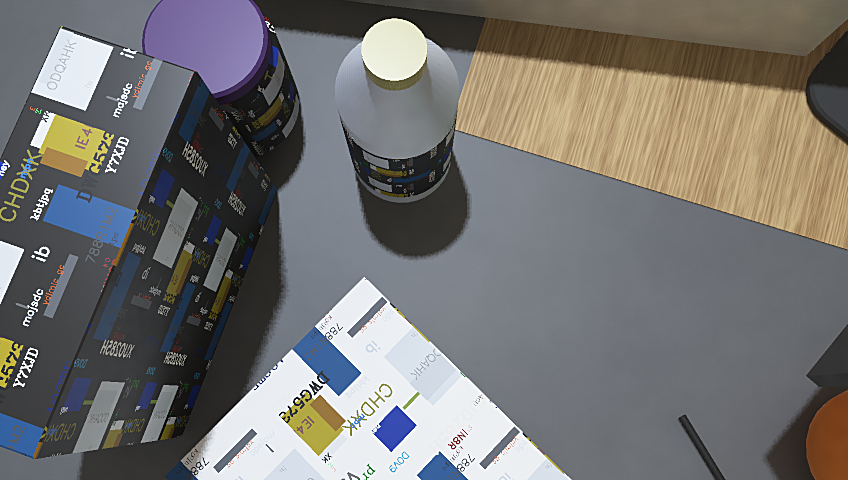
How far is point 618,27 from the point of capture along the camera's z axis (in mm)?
565

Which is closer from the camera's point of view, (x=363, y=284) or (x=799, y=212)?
(x=363, y=284)

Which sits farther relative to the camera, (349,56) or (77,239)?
(349,56)

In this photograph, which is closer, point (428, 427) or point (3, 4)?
point (428, 427)

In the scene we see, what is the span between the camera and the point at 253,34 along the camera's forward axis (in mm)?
457

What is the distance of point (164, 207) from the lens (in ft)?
1.206

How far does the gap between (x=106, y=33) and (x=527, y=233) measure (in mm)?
309

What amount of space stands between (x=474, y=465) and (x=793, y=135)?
29.8 cm

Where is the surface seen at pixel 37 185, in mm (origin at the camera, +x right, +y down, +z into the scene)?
(-154, -22, 342)

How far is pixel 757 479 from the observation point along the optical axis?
0.523 m

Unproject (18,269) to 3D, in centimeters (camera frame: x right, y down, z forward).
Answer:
(-15.9, 1.2, 33.6)

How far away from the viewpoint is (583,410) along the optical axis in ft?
1.737

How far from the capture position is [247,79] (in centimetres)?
45.4

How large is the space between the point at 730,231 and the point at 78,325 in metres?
0.398

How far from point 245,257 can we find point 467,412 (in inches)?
6.50

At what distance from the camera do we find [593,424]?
52.8 cm

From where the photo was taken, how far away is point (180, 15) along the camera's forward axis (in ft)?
1.505
